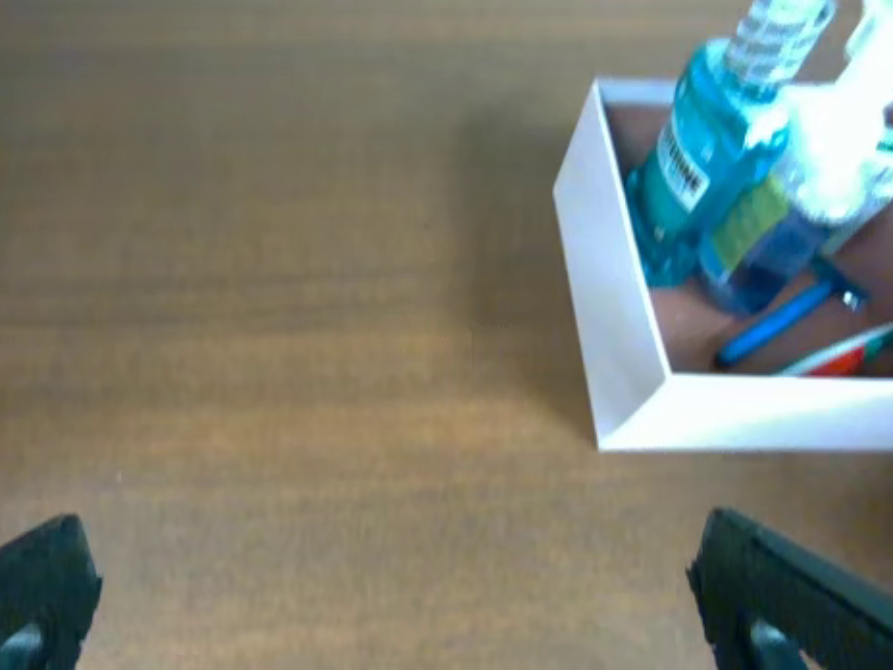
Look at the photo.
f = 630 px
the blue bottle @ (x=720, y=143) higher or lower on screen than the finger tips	Higher
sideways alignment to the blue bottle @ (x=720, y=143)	Right: 15.5 cm
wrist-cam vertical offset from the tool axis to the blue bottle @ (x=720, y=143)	Up: 1.9 cm
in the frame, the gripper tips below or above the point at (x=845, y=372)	Below
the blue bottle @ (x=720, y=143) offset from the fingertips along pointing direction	23.6 cm
